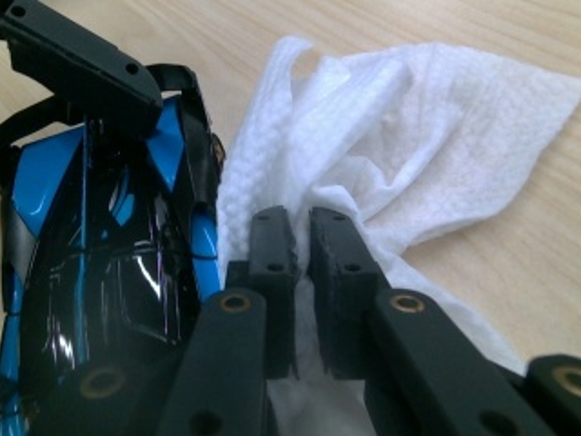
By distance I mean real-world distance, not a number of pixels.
What's the distance between pixel (331, 247) and pixel (458, 295)? No need to be exact. About 5 centimetres, straight-line.
Where along the depth axis is the wipe @ (414, 137), counting from the camera? No need to be exact. Looks like 11 centimetres.
camera to pixel (51, 298) distance pls
No need to be exact. Around 8 centimetres.
How far do you reckon the wipe @ (414, 137) is from pixel (51, 298)? No need to be exact. Around 10 centimetres.
What's the depth of pixel (62, 82) in this frame? No need to be exact. Estimated at 9 centimetres.
Distance between pixel (57, 286) and pixel (333, 318) please
No need to be exact. 6 centimetres
How far does the camera sit from pixel (57, 286)? No need to be exact. Looks like 9 centimetres.
